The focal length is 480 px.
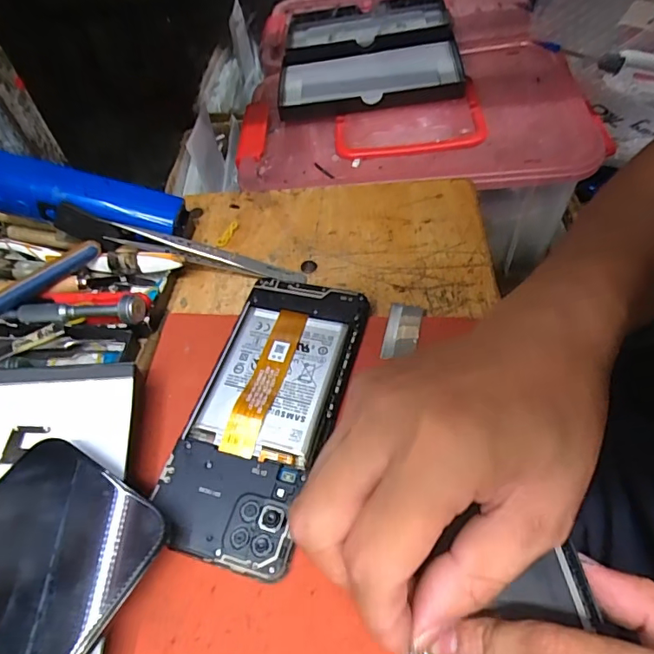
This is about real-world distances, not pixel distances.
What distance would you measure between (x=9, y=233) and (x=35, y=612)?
0.866ft

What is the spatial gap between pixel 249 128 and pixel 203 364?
288 mm

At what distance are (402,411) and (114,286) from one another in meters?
0.237

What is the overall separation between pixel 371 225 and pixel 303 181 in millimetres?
121

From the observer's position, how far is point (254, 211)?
1.174ft

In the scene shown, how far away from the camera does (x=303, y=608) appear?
20.0 cm

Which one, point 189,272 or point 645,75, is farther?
point 645,75

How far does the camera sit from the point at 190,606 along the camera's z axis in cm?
20.3

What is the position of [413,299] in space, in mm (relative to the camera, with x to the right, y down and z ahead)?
(53, -17, 300)

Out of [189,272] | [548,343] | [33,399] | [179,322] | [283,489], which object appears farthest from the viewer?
[189,272]

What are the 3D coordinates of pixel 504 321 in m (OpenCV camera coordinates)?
(0.071, -0.002, 0.199)

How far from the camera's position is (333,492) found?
0.165 metres

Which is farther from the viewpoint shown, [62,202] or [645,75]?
[645,75]

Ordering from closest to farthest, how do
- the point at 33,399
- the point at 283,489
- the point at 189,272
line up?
the point at 283,489 → the point at 33,399 → the point at 189,272

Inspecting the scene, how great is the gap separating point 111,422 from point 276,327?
0.101 metres

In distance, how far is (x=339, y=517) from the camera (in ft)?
0.536

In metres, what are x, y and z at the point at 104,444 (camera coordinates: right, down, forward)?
(-0.112, 0.059, 0.238)

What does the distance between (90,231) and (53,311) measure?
6.0 cm

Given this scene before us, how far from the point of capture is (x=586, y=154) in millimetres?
404

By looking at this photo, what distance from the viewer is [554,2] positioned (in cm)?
46.1

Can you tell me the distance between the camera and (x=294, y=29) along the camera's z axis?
560mm

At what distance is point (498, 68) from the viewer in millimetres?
487

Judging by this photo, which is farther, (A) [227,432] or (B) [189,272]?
(B) [189,272]
